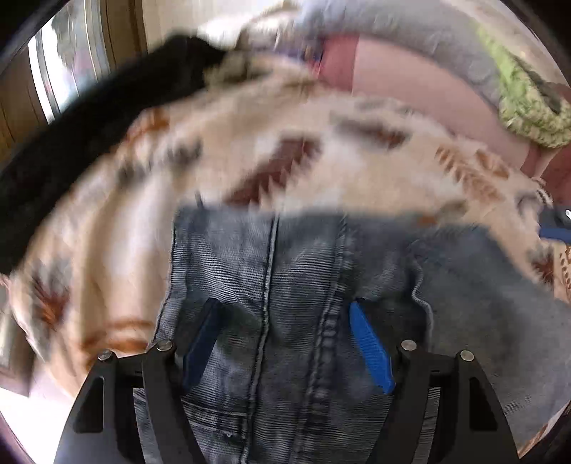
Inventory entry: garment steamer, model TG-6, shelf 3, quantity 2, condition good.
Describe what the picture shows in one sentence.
A dark pair of jeans lies on a beige patterned blanket, with black gripper fingers in the foreground and more fabric in the background.
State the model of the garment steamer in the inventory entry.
TG-6
In the actual world, the jeans at (321, 286) are how far from the point at (410, 82) (m)?
0.591 m
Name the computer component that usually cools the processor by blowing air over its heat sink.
A fan
Which is at a greater distance from the camera, the point at (410, 82) or the beige leaf-print blanket at (286, 150)?
The point at (410, 82)
What is the depth separation between the spot at pixel (283, 90) and the spot at pixel (299, 69), the farther of the two (m)?
0.082 m
Do you think the spot at pixel (162, 121) or the jeans at (321, 286) is closer to the camera?
The jeans at (321, 286)
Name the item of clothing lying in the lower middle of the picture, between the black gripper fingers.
Dark jeans
